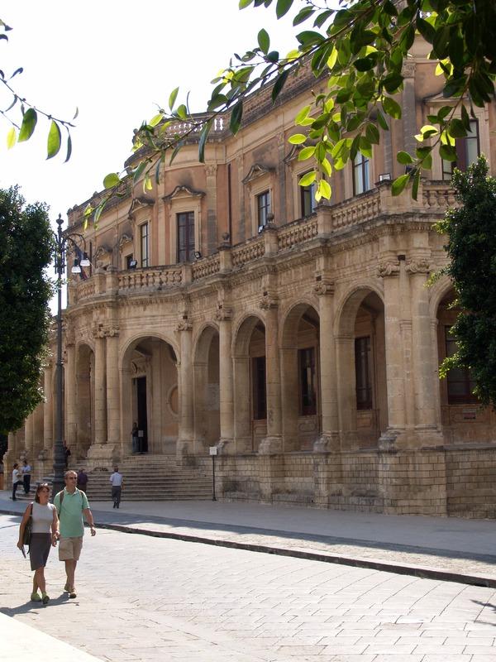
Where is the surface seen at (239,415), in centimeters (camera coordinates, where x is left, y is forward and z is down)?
(28, 3116, 270)

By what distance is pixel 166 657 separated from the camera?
8.16 m

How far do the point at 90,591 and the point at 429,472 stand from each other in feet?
40.8

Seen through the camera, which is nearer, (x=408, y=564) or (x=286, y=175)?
(x=408, y=564)

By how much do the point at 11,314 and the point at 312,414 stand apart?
14.0 metres

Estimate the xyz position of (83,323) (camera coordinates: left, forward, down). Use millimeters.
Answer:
(6244, 36969, -297)

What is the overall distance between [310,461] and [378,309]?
205 inches

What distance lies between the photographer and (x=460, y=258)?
16.5 meters

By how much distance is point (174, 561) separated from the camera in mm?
15719

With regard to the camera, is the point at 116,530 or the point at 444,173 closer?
the point at 116,530

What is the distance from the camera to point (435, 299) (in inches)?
963

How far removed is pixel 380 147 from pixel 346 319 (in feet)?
17.2

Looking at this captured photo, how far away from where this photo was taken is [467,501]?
2348 cm

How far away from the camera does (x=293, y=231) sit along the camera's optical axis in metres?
28.7

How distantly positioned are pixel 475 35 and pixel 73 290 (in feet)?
112

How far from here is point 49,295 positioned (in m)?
20.7

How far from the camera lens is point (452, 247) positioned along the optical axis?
16.7 meters

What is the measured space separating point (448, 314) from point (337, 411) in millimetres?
4322

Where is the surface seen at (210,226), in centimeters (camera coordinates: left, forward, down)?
(138, 3594, -385)

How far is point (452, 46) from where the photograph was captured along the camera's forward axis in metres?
4.70

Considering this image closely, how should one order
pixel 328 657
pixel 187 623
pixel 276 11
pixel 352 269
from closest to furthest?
pixel 276 11 → pixel 328 657 → pixel 187 623 → pixel 352 269

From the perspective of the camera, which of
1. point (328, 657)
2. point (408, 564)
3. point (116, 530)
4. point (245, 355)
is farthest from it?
point (245, 355)

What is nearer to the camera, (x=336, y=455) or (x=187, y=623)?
(x=187, y=623)
